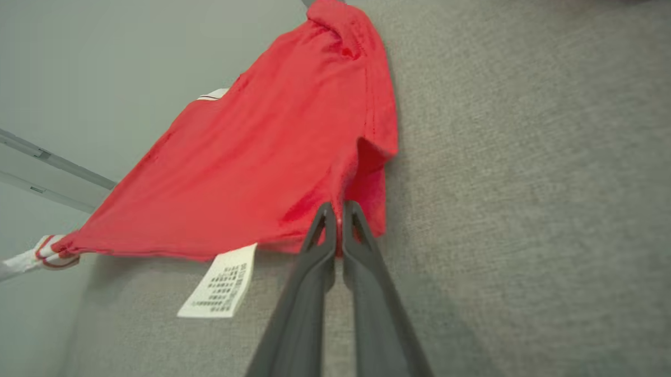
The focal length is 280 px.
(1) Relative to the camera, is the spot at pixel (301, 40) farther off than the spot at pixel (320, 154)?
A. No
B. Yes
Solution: B.
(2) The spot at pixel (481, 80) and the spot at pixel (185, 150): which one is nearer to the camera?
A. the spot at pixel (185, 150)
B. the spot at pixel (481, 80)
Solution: B.
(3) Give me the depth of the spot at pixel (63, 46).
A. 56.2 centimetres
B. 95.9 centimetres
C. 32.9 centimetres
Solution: A.
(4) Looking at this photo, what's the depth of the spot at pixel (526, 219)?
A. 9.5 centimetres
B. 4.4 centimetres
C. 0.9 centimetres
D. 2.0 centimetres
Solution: A.
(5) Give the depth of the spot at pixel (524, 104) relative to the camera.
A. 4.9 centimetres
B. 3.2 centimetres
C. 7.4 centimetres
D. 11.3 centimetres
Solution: D.
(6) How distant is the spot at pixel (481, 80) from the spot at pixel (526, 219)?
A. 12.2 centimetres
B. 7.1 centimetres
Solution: B.
